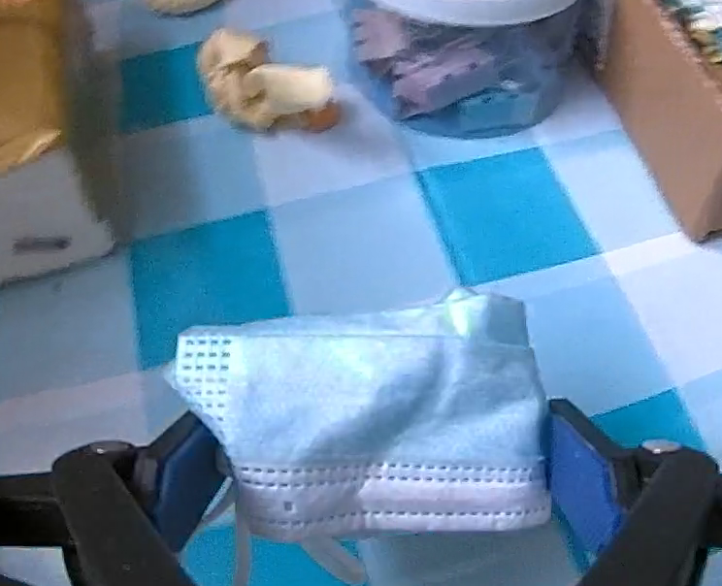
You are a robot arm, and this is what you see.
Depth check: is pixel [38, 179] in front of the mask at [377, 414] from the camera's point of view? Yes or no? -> no
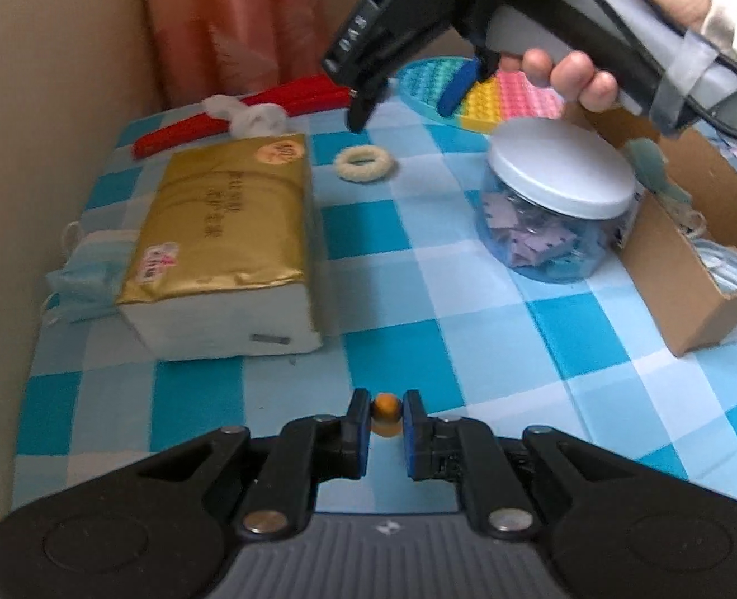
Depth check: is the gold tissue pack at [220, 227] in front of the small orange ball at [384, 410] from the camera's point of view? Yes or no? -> no
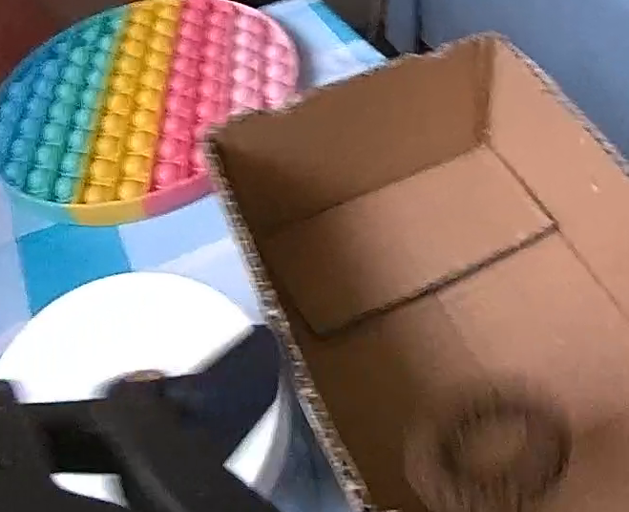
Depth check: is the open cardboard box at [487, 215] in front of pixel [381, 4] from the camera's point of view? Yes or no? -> yes
